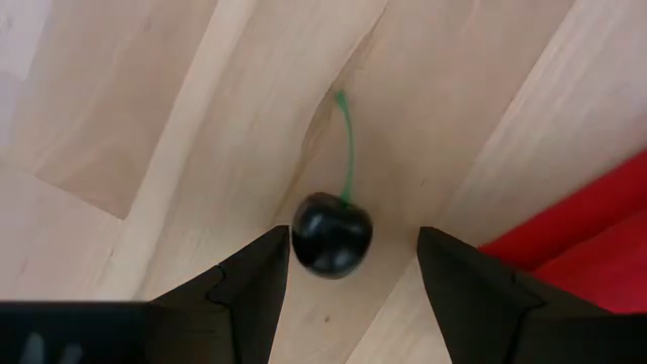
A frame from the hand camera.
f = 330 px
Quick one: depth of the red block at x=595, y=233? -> 9.0 cm.
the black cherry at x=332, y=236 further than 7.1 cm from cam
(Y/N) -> Y.
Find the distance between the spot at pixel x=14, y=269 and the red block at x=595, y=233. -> 18.9 cm.
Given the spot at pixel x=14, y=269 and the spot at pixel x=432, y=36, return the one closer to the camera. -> The spot at pixel x=432, y=36.
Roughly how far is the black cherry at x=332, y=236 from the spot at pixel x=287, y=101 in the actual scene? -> 4.3 cm.
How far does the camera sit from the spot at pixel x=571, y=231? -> 9.3 cm.
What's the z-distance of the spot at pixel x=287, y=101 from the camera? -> 10.1 cm.
